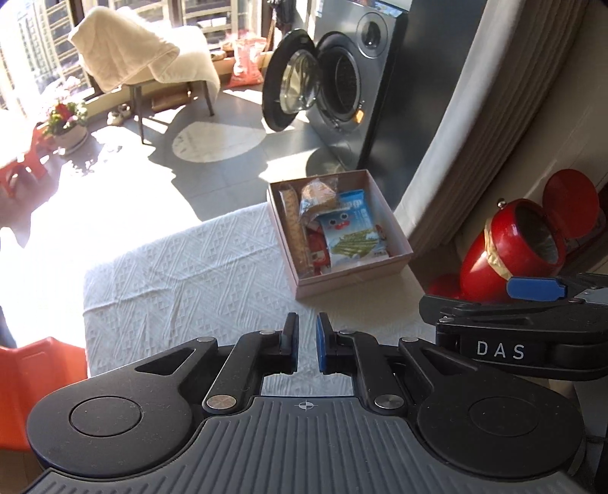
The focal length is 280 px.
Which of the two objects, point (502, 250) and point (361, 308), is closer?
point (361, 308)

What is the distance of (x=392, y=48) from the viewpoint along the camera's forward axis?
0.74 metres

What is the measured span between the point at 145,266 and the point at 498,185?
110.0 cm

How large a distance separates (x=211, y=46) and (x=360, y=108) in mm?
1461

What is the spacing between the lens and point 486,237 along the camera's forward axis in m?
0.65

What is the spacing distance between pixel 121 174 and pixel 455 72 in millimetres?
1568

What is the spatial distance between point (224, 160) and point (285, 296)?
3.646ft

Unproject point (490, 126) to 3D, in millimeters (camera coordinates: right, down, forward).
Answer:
(447, -303, 530)

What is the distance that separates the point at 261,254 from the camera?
485 millimetres

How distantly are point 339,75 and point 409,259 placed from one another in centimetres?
114.9

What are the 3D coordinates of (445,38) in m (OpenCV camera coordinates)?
(0.393, -0.594, 0.553)

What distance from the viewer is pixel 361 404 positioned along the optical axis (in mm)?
62

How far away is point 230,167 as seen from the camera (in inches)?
52.37

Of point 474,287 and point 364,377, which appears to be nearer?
point 364,377

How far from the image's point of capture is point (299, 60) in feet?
3.29

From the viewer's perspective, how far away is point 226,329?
0.41 metres

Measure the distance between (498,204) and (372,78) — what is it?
635mm

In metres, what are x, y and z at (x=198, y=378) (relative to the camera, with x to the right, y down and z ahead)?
(-0.032, 0.038, 0.075)

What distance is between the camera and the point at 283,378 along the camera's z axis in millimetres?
383

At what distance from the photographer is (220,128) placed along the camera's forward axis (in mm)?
1488

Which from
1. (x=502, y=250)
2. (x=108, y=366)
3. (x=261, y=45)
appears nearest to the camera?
(x=108, y=366)

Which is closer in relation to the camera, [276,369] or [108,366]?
[276,369]

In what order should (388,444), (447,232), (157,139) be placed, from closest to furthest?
(388,444)
(447,232)
(157,139)
